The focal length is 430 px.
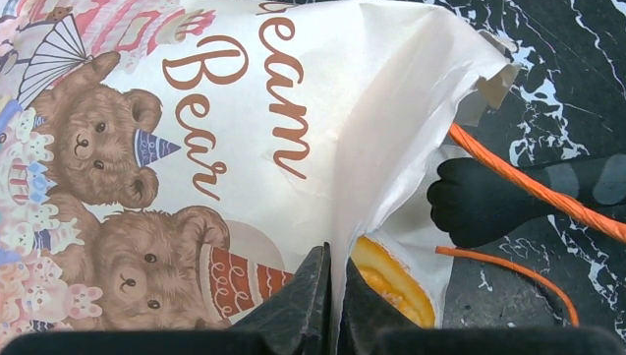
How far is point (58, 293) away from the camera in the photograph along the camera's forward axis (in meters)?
0.178

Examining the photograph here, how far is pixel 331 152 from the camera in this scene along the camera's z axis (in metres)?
0.151

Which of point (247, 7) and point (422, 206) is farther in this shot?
point (422, 206)

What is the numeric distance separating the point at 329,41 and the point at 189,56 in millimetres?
55

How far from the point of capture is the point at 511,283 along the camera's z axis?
28.5 centimetres

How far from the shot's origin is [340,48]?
149 mm

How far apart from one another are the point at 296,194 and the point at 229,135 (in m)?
0.033

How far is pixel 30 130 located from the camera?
18.8cm

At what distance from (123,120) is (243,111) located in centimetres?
5.2

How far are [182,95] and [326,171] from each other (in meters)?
0.063

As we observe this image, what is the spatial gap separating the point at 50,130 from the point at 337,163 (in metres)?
0.126

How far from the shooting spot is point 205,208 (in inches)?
6.23

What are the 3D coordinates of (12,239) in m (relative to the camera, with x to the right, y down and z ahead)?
(-0.129, 0.027, 0.186)

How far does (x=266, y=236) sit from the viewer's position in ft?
0.496

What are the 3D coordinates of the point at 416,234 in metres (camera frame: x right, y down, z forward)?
(0.069, 0.038, 0.281)

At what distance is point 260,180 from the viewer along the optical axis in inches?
6.09

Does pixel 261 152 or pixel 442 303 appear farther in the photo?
pixel 442 303

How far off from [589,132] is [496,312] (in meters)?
0.153

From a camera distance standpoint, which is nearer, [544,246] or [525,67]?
[544,246]

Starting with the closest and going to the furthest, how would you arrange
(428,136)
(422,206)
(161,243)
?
(428,136) → (161,243) → (422,206)

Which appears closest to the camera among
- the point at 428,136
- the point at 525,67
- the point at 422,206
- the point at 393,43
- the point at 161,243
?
the point at 428,136

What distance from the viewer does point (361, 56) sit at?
14.6cm

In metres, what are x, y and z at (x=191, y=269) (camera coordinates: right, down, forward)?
(-0.045, 0.035, 0.159)
